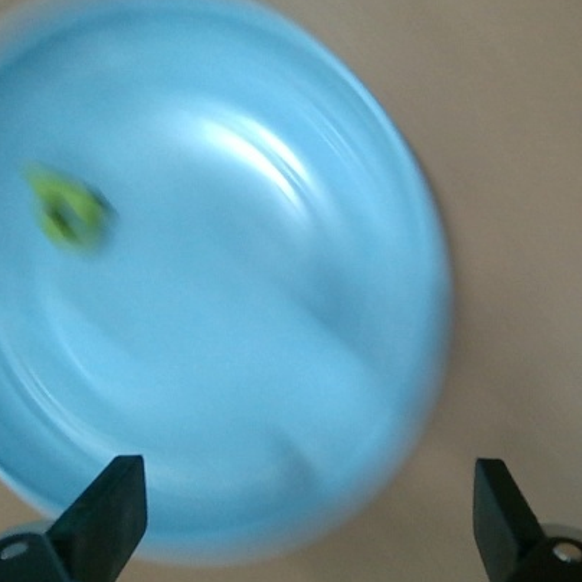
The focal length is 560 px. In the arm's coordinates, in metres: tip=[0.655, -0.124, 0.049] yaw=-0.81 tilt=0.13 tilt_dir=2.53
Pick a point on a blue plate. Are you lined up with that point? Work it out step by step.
Blue plate: at (311, 359)
Where the gripper would land: (329, 436)
Error right in the image ≈ -0.007 m
Error up in the image ≈ 0.027 m
Image right, in the arm's axes = (cos(yaw), sin(yaw)) = (cos(-0.81), sin(-0.81)) = (0.689, -0.724)
Image up, in the arm's axes = (-sin(yaw), cos(yaw)) = (0.724, 0.689)
Move = error right × image right + error up × image up = -0.007 × (0.689, -0.724) + 0.027 × (0.724, 0.689) = (0.015, 0.024) m
New position = tip + move = (0.655, -0.124) + (0.015, 0.024) = (0.670, -0.100) m
Length of the move = √(0.015² + 0.024²) = 0.028 m
Lined up (within 0.02 m)? 0.028 ≥ 0.02, so no
